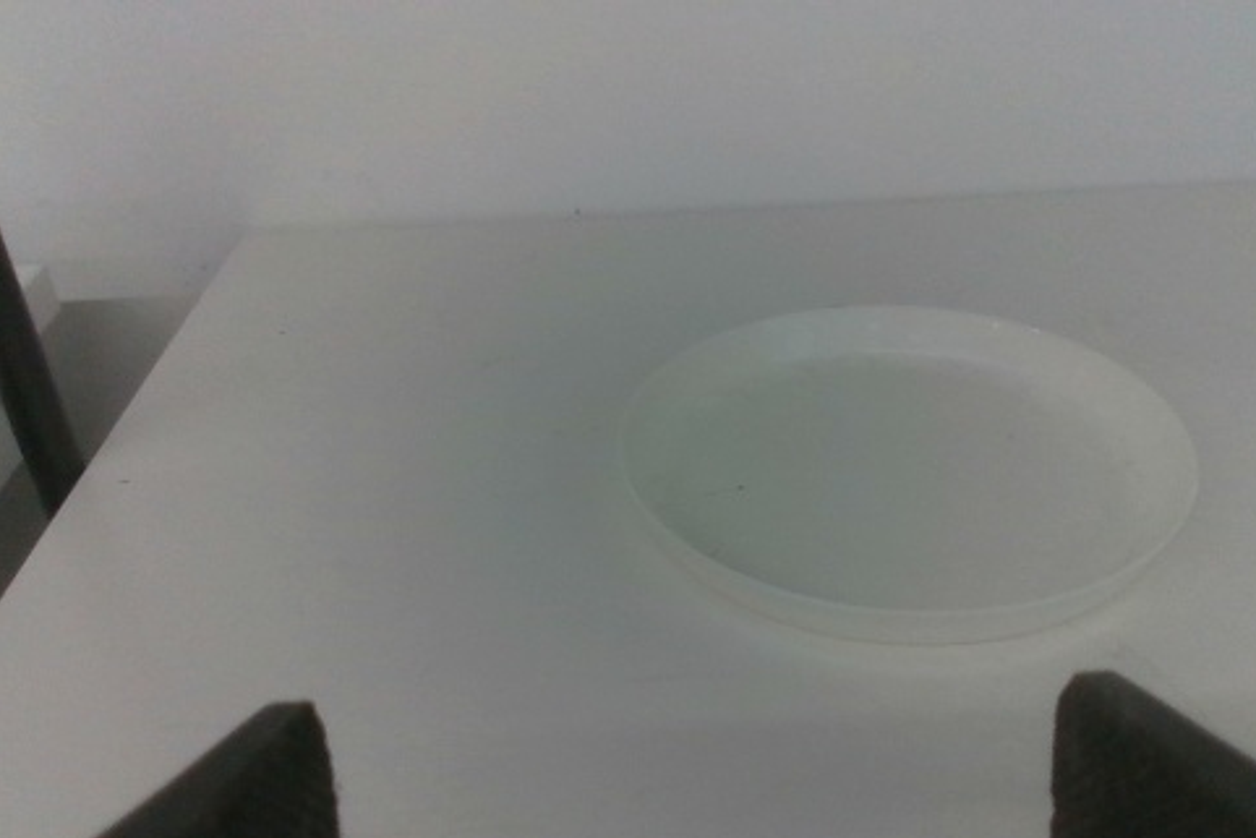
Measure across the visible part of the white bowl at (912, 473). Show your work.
Real size ~ 18.3 cm
Edges: (628, 476), (1197, 476)
Size in the image = 1197 - 628 = 569 px
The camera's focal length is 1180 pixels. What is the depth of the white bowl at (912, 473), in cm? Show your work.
Depth = focal length * real size / size in the image = 1180 * 18.3 / 569 = 38.0 cm
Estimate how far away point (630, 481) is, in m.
0.391
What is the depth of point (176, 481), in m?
0.427
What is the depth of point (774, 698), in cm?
32.1
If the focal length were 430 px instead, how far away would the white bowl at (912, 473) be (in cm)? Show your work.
Depth = focal length * real size / size in the image = 430 * 18.3 / 569 = 13.8 cm
